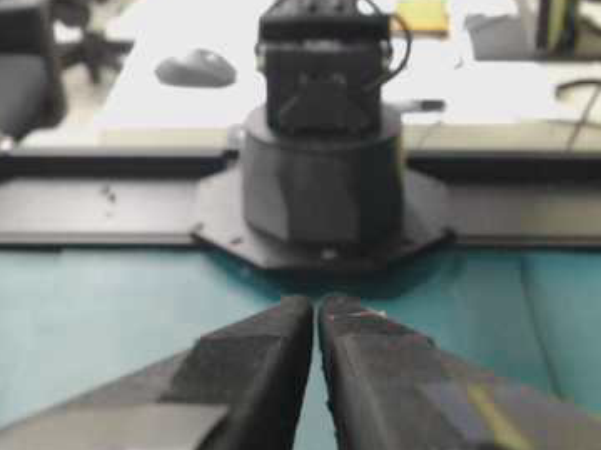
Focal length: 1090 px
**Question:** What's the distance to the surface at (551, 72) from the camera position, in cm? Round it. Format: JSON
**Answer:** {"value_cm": 109}

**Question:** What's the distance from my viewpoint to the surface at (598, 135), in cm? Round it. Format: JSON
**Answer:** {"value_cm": 97}

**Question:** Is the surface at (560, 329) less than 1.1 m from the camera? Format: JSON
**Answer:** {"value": true}

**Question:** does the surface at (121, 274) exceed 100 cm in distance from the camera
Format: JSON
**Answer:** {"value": false}

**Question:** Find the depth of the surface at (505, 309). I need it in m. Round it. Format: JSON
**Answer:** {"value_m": 0.64}

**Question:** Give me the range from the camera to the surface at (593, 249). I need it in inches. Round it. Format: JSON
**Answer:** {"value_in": 28}

